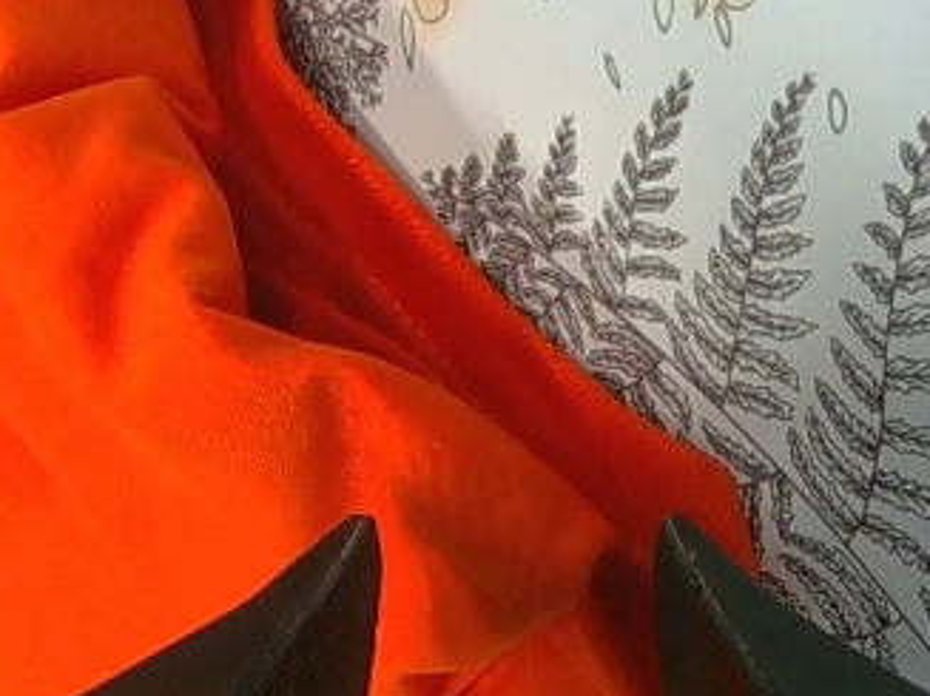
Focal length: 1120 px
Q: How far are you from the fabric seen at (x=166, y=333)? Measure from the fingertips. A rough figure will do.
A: 5 cm.
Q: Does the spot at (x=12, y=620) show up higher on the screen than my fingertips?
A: No.
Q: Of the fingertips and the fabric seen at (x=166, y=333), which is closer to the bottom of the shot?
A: The fingertips.
